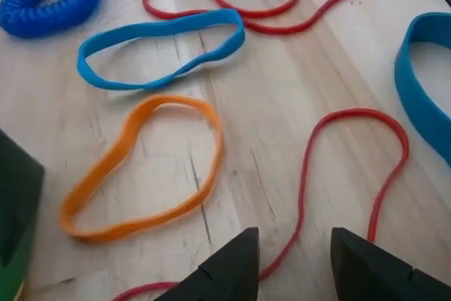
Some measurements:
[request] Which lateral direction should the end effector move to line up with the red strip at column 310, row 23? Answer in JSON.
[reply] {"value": "right"}
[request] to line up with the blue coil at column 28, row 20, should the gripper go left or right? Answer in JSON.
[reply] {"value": "left"}
